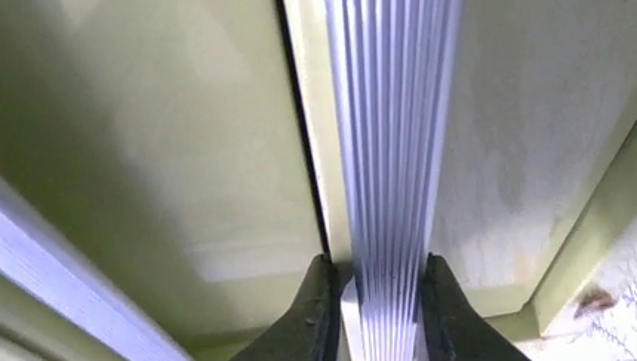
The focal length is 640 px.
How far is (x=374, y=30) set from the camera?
73 millimetres

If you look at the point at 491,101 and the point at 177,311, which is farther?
the point at 177,311

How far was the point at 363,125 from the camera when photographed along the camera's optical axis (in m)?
0.086

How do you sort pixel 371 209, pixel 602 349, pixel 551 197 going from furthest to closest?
pixel 602 349 → pixel 551 197 → pixel 371 209

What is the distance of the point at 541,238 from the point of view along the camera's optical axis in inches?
6.45

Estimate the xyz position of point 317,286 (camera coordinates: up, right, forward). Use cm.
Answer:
(-2.0, 0.0, 12.1)

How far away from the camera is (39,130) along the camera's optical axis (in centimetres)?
10.3

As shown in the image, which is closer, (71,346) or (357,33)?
(357,33)

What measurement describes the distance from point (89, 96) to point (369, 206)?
45mm

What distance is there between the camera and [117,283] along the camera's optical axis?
145 millimetres

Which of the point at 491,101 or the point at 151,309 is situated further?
the point at 151,309

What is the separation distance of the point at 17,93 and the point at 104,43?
0.016 metres

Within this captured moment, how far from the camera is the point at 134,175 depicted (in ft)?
0.377

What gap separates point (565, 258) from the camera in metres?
0.179

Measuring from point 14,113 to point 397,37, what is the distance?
60 mm

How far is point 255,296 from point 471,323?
7.4cm

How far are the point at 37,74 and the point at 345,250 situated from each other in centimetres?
6.2

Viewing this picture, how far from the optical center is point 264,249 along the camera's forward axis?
0.140 meters

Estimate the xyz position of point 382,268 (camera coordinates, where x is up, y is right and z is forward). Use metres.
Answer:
(-0.017, 0.012, 0.121)

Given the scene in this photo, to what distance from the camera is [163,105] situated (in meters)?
0.102

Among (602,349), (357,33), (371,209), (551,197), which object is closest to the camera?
(357,33)

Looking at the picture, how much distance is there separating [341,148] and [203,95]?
0.024m

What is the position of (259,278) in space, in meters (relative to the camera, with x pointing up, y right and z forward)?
(-0.023, -0.013, 0.153)
